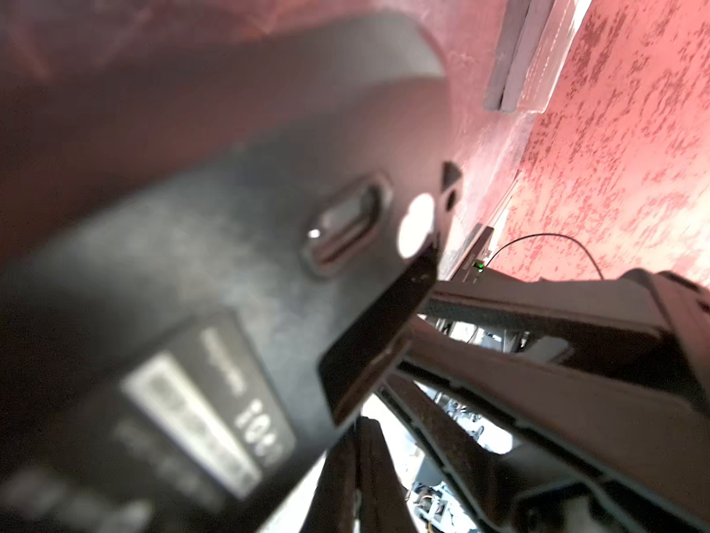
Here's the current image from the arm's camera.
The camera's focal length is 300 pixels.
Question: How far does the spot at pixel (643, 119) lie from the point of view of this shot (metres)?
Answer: That's 0.419 metres.

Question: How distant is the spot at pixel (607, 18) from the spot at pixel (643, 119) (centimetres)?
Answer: 13.8 centimetres

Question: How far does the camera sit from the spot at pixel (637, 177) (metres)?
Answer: I'd estimate 0.450 metres.

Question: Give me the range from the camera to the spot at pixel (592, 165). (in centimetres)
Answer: Maybe 47.4 centimetres.

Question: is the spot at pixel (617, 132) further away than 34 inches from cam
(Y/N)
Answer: N

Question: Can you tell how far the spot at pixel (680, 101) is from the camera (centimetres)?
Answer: Somewhere near 39.3 centimetres.

